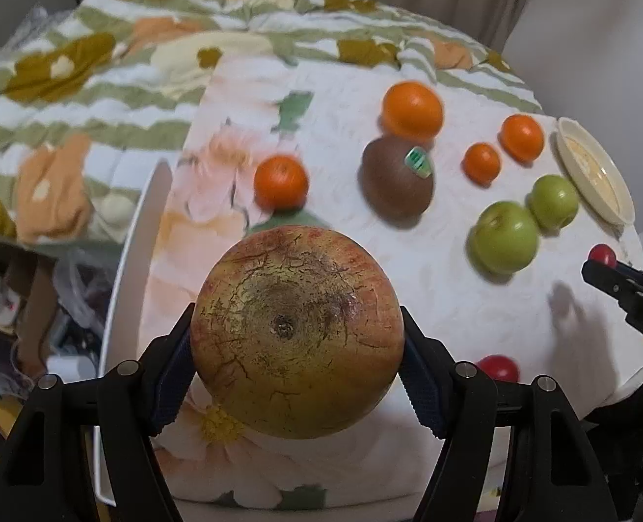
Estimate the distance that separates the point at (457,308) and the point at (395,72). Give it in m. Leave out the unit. 0.535
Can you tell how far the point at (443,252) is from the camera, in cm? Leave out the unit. 21.0
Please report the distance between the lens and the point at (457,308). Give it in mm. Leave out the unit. 193
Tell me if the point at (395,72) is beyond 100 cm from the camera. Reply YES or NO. NO.
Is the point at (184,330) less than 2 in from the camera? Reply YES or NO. NO.
